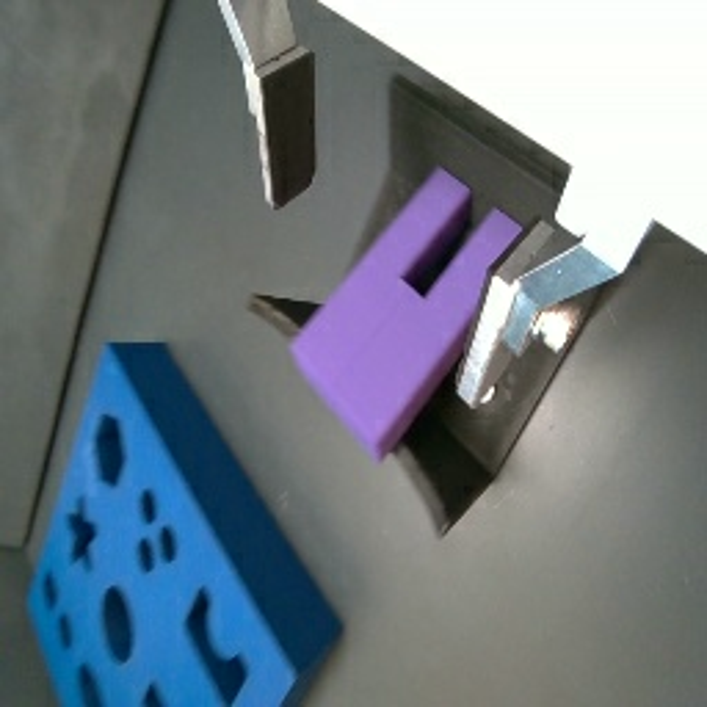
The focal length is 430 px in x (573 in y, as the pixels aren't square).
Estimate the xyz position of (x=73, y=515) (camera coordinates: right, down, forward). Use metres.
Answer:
(-0.229, 0.100, 0.361)

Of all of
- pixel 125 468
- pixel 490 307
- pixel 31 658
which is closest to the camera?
pixel 490 307

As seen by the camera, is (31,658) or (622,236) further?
(31,658)

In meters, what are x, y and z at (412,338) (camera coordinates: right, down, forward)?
(0.028, -0.006, 0.181)

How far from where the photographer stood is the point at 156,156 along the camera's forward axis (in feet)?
1.215

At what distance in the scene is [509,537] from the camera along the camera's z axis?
219 mm

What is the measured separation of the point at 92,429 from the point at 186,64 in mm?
231

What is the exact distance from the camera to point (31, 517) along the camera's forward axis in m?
0.497

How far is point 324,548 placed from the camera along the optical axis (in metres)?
0.279

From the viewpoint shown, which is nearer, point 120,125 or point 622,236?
point 622,236

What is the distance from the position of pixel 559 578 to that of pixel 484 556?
0.036 meters

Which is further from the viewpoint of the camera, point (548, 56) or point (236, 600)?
point (236, 600)

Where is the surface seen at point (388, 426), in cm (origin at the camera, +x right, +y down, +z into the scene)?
(1.7, 2.0, 16.9)

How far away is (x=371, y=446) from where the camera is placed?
0.557 feet

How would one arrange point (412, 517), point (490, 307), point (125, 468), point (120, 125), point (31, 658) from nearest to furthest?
point (490, 307)
point (412, 517)
point (125, 468)
point (120, 125)
point (31, 658)

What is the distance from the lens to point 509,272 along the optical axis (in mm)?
107

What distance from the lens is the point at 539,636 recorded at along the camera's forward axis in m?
0.211

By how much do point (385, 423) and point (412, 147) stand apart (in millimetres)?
116

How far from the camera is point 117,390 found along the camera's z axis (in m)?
0.317

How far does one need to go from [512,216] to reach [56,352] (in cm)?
44.2

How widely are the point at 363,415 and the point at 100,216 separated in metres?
0.347

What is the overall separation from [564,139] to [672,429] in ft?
0.535

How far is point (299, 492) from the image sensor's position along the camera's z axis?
0.290 meters
